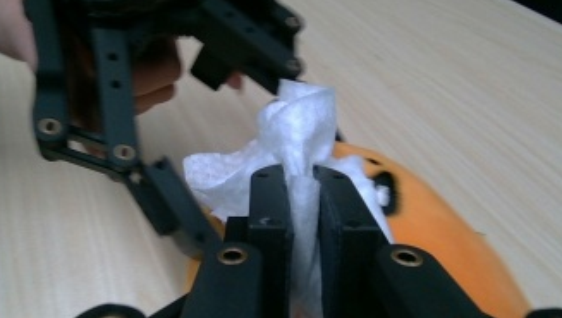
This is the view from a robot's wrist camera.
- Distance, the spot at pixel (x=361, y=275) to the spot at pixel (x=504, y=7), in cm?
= 53.2
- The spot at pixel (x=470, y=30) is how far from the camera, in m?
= 0.435
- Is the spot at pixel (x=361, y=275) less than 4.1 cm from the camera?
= no
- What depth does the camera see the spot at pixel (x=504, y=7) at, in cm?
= 48.4
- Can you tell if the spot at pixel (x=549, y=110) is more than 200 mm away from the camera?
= yes
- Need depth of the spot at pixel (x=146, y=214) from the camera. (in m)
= 0.127
